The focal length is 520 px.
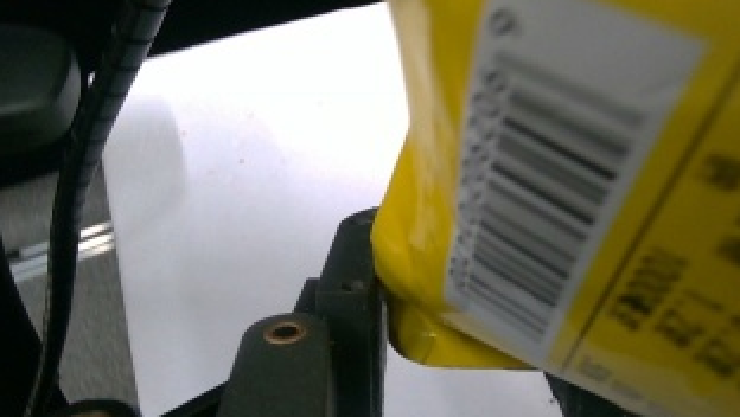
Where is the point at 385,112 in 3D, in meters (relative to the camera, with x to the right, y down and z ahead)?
(0.010, -0.055, 0.301)

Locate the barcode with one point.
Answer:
[530,214]

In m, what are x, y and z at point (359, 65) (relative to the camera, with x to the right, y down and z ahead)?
(-0.006, -0.093, 0.339)

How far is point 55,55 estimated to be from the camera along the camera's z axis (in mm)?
230

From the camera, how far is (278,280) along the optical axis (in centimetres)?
22.6

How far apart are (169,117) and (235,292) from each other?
0.145 metres

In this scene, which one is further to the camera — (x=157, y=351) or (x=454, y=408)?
(x=157, y=351)

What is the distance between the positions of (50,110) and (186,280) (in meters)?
0.084

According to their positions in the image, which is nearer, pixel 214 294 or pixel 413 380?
pixel 413 380

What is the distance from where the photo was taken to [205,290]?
228 millimetres

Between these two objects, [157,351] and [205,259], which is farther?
[205,259]

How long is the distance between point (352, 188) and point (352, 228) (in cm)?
15.5

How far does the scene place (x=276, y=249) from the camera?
0.238 m

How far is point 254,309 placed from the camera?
0.711ft

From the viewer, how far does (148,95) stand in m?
0.338

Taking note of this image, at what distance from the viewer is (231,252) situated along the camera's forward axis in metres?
0.241

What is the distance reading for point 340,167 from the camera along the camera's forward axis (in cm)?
27.3

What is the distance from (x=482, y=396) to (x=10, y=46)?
0.237 metres
